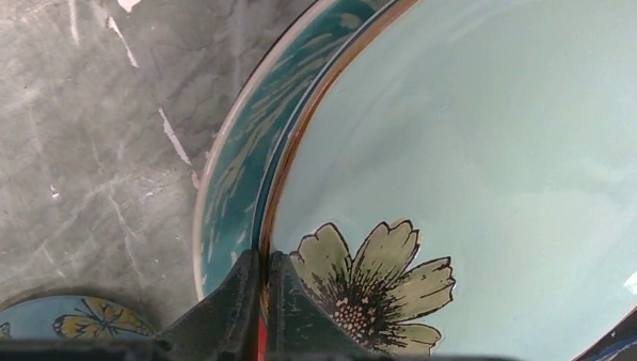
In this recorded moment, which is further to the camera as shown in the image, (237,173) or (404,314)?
(404,314)

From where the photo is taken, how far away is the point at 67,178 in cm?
16.5

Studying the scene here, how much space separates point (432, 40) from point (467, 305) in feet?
0.388

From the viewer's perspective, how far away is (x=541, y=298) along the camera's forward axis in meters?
0.211

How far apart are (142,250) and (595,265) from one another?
0.198m

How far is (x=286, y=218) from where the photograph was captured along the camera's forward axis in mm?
151

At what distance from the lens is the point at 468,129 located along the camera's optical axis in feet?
0.547

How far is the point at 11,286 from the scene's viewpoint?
0.175m

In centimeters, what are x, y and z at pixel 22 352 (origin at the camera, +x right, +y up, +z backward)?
(-2.2, -1.3, -3.2)

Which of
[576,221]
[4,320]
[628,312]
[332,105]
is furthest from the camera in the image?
[628,312]

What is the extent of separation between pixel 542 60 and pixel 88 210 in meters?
0.172

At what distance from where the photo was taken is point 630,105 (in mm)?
176

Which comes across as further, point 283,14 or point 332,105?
point 283,14

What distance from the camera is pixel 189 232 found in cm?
19.1

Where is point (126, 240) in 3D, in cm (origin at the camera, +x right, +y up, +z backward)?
(-7.9, -2.5, -18.3)

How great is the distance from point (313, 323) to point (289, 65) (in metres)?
0.083

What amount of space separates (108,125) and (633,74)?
0.612 ft

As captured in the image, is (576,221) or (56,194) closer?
(56,194)

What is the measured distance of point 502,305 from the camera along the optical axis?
0.209 metres

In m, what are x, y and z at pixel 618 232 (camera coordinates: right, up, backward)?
(0.128, -0.022, -0.204)

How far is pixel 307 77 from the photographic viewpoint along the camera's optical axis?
0.145m

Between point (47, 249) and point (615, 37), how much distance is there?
0.218 metres

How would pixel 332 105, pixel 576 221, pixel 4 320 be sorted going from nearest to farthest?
pixel 332 105, pixel 4 320, pixel 576 221
